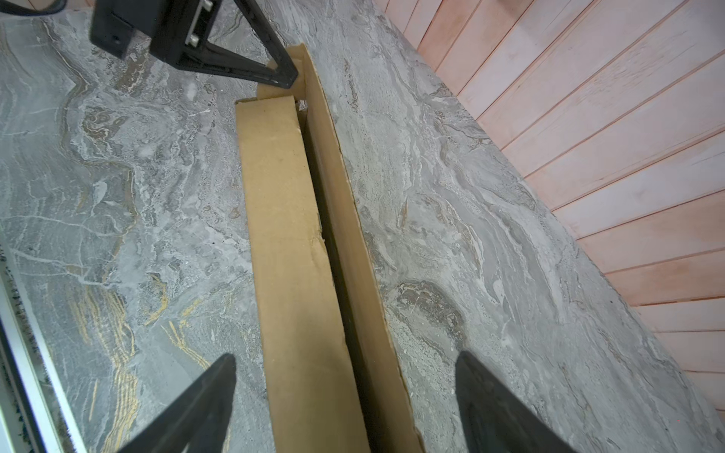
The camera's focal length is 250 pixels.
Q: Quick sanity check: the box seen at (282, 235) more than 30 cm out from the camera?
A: No.
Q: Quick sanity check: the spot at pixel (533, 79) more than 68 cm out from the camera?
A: No.
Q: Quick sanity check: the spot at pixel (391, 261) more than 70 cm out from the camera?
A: No.
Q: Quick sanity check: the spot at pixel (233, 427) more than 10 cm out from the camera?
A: Yes.
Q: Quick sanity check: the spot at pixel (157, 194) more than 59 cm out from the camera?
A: No.
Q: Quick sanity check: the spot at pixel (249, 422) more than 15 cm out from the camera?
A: Yes.
